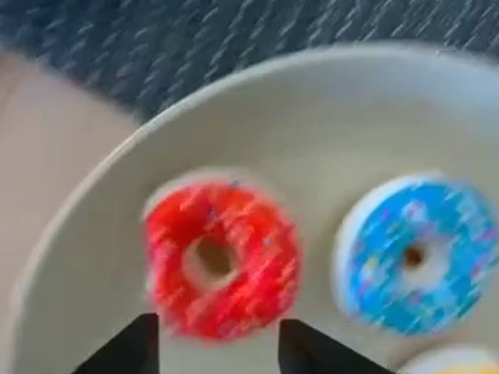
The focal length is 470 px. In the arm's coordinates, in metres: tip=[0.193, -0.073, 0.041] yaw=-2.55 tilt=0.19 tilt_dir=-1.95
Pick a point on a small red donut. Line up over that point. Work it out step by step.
Small red donut: at (216, 210)
Where the gripper would land: (207, 305)
Gap right in the picture ≈ 0.001 m
Gap up in the picture ≈ 0.027 m
Picture right, in the arm's axes = (cos(yaw), sin(yaw)) = (cos(-2.55), sin(-2.55)) = (-0.830, -0.558)
Picture up, in the arm's axes = (-sin(yaw), cos(yaw)) = (0.558, -0.830)
Move = gap right × picture right + gap up × picture up = 0.001 × (-0.830, -0.558) + 0.027 × (0.558, -0.830) = (0.014, -0.023) m
Goal = tip + move = (0.193, -0.073) + (0.014, -0.023) = (0.207, -0.096) m
Distance to move = √(0.014² + (-0.023)²) = 0.027 m
Already lined up (within 0.02 m)? 0.027 ≥ 0.02, so no
